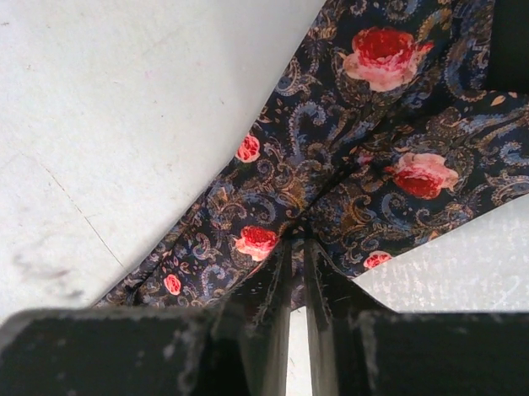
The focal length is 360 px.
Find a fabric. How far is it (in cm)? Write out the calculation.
Pixel: (388, 149)
Endpoints: (300, 46), (393, 255)
Size in the image = √((393 − 300)² + (255 − 46)²) = 229 px
Physical size ≈ 8.0 cm
Distance = focal length × physical size ÷ size in the image = 360 × 8.0 ÷ 229 = 12.6 cm
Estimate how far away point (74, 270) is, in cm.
21.4
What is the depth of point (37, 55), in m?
0.15
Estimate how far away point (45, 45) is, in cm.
14.4
